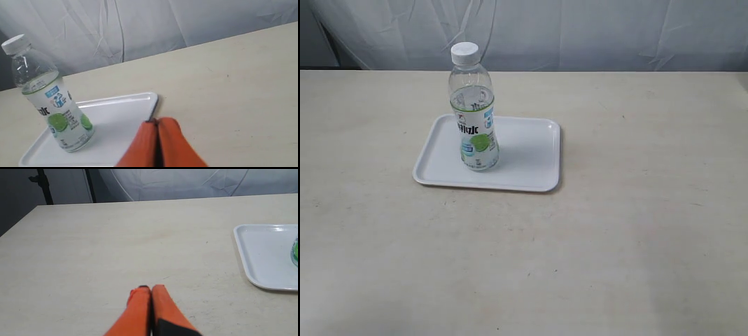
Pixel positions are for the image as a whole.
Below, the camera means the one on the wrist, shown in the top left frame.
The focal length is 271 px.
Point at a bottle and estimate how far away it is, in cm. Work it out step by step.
Position in the image: (50, 104)
Edges: (10, 38), (83, 145)
Apparent size = sqrt((83 - 10)^2 + (145 - 38)^2) = 130 px
True size ≈ 22.8 cm
Distance = focal length * true size / apparent size = 271 * 22.8 / 130 = 47.5 cm
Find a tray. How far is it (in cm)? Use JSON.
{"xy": [118, 125], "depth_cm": 53.4}
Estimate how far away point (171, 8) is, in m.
0.733
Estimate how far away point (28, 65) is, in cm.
44.5
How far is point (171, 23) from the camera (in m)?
0.758
